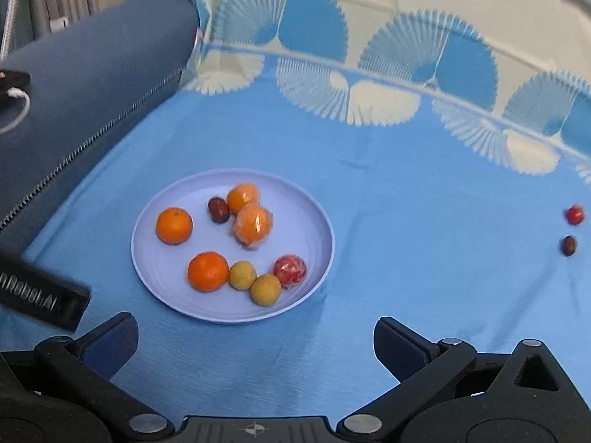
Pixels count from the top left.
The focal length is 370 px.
Q: The gripper is over the round orange fruit at (174, 223) and must go to the speckled red fruit at (290, 269). Which way across the image should it move, right or left?
A: right
Q: Which side of the speckled red fruit at (290, 269), left or right from the camera's view, can a gripper come in from sideways with no risk of bumping the round orange fruit at (174, 223)?
A: right
